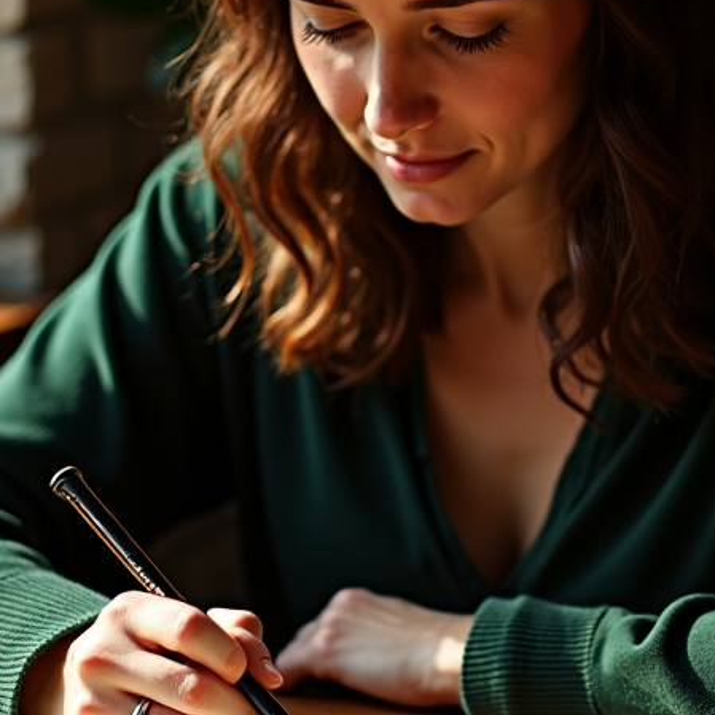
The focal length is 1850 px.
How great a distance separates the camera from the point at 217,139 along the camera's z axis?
1.49 meters

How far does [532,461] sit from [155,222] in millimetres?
378

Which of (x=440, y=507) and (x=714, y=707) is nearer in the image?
(x=714, y=707)

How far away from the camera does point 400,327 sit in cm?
148

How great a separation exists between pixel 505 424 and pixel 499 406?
0.02 metres

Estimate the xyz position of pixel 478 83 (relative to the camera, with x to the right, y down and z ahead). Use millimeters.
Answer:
(83, -188, 1259)

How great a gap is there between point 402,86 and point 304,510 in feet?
1.39

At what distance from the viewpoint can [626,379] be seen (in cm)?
136

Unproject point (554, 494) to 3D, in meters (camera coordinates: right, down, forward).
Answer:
(0.15, 0.11, 1.42)

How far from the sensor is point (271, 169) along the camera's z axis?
1468 mm

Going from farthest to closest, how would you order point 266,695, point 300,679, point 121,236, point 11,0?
point 11,0 → point 121,236 → point 300,679 → point 266,695

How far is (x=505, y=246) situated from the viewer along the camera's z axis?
4.98 feet

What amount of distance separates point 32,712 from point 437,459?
1.45 feet

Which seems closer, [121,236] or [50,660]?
[50,660]

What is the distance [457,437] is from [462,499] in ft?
0.17

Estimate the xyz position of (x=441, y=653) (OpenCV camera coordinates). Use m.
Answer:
(0.06, 0.20, 1.25)

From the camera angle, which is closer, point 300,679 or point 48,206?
point 300,679

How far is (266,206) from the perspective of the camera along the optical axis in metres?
1.48

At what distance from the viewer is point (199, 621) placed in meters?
1.09

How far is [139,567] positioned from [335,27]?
40 centimetres

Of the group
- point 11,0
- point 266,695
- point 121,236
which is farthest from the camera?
point 11,0

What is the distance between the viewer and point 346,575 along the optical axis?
150 centimetres

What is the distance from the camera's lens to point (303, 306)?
1482mm
